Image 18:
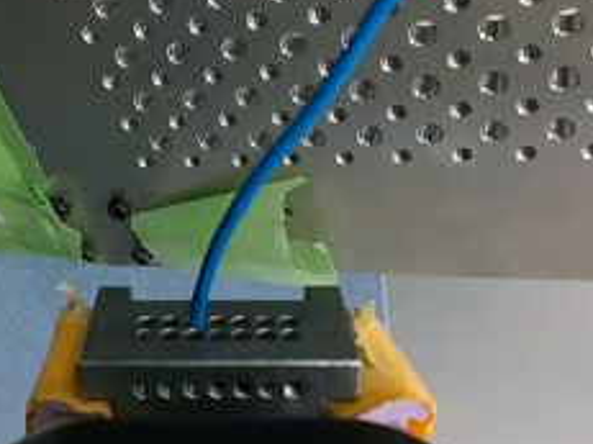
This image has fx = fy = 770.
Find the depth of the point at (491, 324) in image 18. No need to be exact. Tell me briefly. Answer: Close to 369mm.
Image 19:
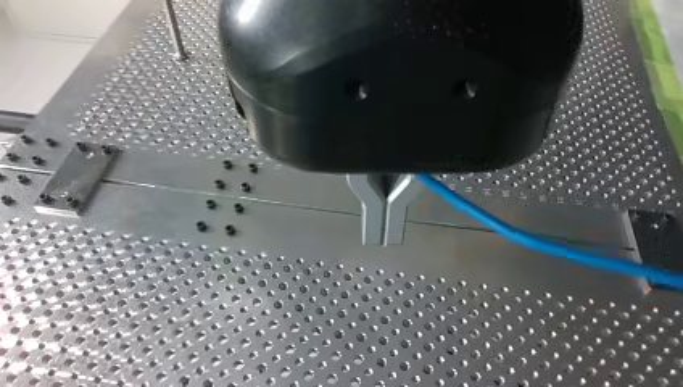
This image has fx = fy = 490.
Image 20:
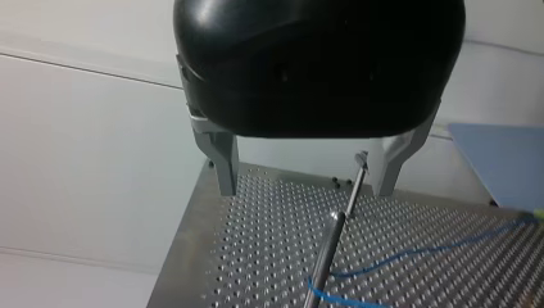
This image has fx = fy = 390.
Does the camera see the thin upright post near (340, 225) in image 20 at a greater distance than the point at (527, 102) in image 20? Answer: no
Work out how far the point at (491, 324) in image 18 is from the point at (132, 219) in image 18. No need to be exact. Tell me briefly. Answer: Around 171mm.
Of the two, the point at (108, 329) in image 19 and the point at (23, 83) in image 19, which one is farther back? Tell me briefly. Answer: I think the point at (23, 83) in image 19.
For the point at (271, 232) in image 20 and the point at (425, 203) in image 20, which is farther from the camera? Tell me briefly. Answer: That's the point at (425, 203) in image 20.
